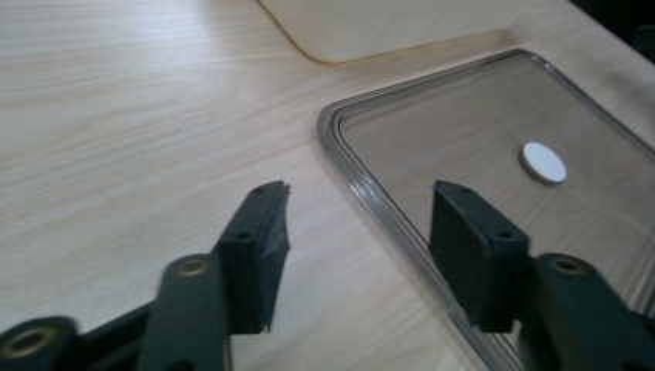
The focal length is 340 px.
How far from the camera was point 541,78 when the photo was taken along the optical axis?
331 mm

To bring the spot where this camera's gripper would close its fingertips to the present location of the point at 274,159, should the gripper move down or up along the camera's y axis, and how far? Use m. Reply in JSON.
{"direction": "up", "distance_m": 0.021}

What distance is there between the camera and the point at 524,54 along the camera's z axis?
1.136 feet

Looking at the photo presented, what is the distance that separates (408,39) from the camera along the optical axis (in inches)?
10.32

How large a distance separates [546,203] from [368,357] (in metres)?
0.170

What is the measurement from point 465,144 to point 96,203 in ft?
0.726

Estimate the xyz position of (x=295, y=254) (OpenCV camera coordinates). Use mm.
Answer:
(-15, 32, 157)

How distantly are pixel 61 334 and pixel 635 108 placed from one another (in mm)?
490

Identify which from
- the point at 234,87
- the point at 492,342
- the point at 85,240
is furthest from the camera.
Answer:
the point at 234,87

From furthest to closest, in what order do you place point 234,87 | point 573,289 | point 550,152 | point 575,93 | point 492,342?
point 575,93, point 550,152, point 234,87, point 492,342, point 573,289

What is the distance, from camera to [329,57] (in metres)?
0.230

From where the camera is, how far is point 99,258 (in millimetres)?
132

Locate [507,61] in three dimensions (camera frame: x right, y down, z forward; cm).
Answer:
(17.6, -12.2, 32.6)

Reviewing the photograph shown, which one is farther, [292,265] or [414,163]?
[414,163]

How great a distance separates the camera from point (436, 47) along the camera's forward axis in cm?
29.9

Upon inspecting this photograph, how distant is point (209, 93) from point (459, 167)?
0.536 ft

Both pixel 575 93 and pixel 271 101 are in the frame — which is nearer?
pixel 271 101

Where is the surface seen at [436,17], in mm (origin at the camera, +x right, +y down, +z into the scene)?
(84, -130, 258)

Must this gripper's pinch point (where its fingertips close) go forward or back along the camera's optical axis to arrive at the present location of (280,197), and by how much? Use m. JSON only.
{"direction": "back", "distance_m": 0.020}

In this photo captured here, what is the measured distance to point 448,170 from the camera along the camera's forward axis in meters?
0.217

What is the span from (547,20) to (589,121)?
7.61 inches

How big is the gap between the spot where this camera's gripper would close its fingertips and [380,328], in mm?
69

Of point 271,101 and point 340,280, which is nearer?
point 340,280

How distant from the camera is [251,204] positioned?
0.088m

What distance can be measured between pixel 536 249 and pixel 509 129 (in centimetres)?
10.5

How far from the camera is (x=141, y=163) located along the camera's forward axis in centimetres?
15.8

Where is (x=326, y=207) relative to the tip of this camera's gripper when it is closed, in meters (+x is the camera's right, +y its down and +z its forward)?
(-0.010, 0.004, 0.062)
